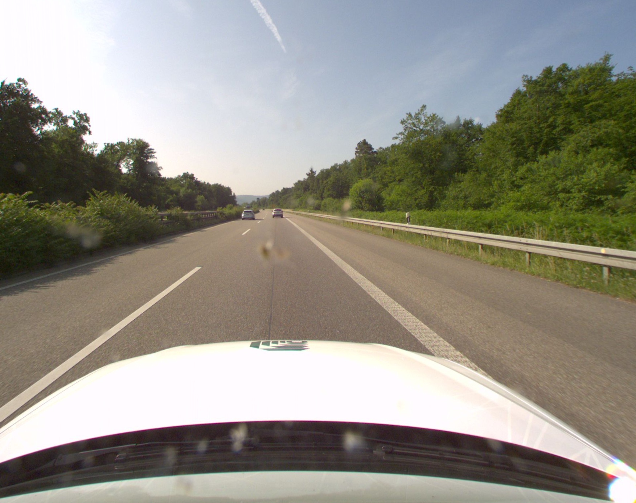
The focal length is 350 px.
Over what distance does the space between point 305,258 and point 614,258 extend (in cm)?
701

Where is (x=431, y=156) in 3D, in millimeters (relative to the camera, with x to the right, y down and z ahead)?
(12752, -10847, 41366)

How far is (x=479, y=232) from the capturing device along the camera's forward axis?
13.4m

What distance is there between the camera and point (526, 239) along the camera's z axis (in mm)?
9209

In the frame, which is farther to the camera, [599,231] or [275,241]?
[275,241]

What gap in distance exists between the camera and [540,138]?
3914cm

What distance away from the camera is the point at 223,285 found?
7.12 metres

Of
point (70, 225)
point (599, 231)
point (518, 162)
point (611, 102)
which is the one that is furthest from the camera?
point (518, 162)

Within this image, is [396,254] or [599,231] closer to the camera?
[599,231]

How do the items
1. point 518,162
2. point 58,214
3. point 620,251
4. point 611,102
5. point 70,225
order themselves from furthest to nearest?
point 518,162 → point 611,102 → point 58,214 → point 70,225 → point 620,251

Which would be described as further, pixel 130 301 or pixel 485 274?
pixel 485 274

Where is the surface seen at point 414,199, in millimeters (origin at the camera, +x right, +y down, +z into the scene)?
(11255, -6325, 43882)

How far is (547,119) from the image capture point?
37688 millimetres

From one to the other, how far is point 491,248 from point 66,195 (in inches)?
2372

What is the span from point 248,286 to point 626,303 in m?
6.18

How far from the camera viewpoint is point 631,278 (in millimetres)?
6589

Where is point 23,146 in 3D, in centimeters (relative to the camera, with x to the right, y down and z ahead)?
(-3292, -1135, 3435)

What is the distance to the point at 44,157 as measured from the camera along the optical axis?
35849 mm

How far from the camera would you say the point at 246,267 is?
9.25m

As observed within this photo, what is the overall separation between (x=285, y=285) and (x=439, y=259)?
5550 millimetres

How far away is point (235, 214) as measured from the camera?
55834 millimetres

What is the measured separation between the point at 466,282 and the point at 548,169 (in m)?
30.4

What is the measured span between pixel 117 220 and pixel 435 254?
13088 millimetres
